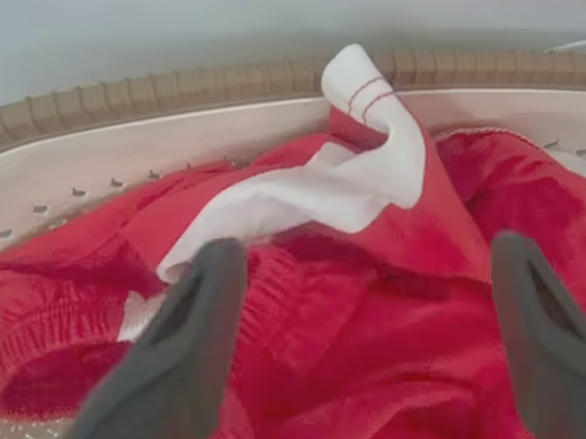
- Let me know the depth of the surface at [126, 219]. Measure in centimetres.
- approximately 22.8 centimeters
- Tell me how far into the scene the surface at [189, 70] sits, measured from the camera. Measure in centimetres.
- approximately 21.3 centimeters
- Let me check the distance from the surface at [54, 236] to the surface at [126, 219]. Measure in centimetres.
- approximately 2.9 centimeters
